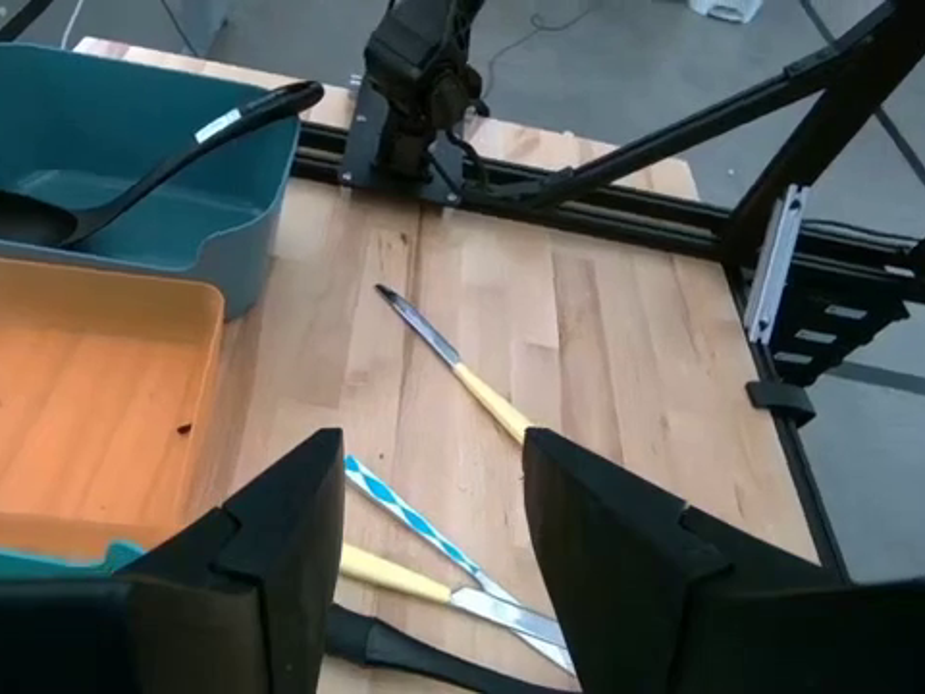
Please estimate how far the black-handled utensil located at (367, 642) lies ahead of the gripper tips along its pointing axis.
18.9cm more.
Where is the black-handled utensil located at (367, 642) vertically relative to where my hand is pointing, in the wrist camera image?
It's 23.0cm down.
Operator question: is the black-handled utensil located at (367, 642) to the gripper's left in this view? (yes/no)
Yes.
